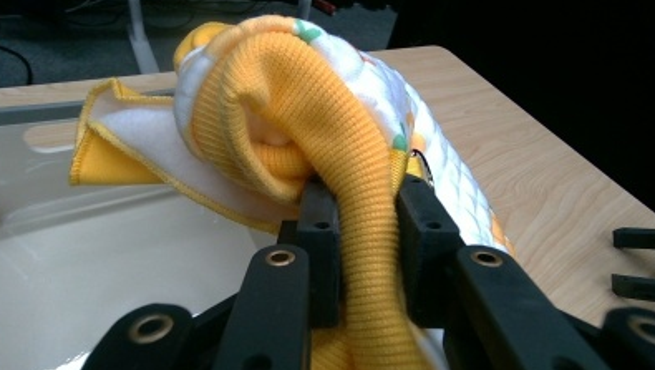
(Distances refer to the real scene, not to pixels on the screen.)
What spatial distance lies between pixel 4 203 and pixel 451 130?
1.527ft

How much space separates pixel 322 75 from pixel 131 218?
0.841 feet

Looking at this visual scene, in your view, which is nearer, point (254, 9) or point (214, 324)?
point (214, 324)

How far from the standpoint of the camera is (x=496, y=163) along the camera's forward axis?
45.8cm

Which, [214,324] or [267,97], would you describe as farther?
[267,97]

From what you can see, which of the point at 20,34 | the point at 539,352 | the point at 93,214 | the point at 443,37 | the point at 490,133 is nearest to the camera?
the point at 539,352

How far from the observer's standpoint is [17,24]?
55.45 inches

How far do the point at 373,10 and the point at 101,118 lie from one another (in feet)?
8.43

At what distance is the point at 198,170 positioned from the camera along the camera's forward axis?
0.362 feet

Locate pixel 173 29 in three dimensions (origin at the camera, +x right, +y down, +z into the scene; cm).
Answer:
(-71.4, -72.3, 165.0)

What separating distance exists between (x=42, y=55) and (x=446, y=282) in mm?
1741

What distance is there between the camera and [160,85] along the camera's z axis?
0.40 metres

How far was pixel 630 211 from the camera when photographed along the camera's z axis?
1.507 ft

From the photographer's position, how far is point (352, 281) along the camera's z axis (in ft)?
0.28

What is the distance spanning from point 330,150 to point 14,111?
0.24 meters

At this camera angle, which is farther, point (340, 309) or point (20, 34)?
point (20, 34)

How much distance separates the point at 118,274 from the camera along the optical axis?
255 mm

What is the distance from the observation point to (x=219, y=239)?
0.957 ft

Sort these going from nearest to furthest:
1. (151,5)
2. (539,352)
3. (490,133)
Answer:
1. (539,352)
2. (490,133)
3. (151,5)

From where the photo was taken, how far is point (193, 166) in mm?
110

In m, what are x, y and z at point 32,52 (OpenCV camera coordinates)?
(-1.106, -0.498, 1.331)

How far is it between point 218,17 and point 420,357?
80.23 inches

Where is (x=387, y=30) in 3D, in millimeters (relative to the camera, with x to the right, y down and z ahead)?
(371, -959, 2221)
